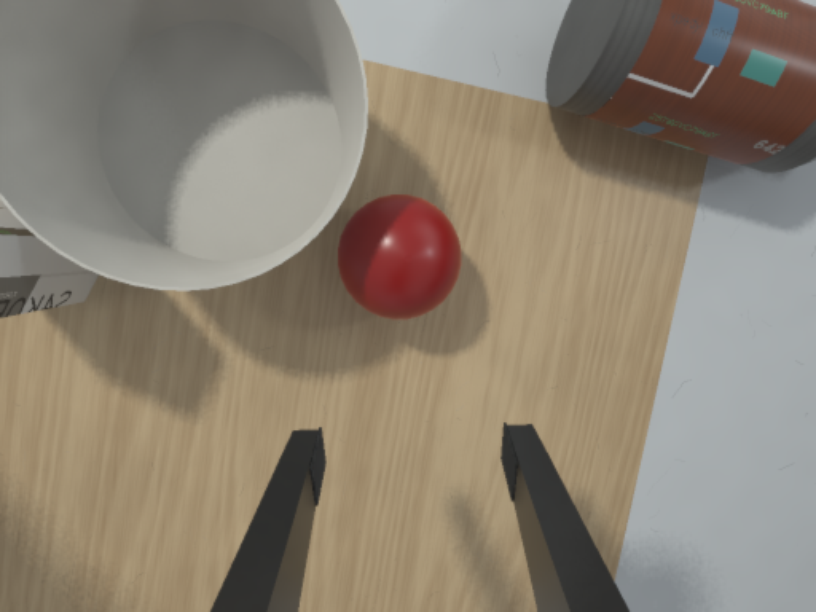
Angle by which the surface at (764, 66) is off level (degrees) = 17
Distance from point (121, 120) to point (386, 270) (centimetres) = 14.1
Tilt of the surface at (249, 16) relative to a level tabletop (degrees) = 83
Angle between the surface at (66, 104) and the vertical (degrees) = 6
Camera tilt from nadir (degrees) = 10
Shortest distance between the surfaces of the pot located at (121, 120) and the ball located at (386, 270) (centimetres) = 0.9
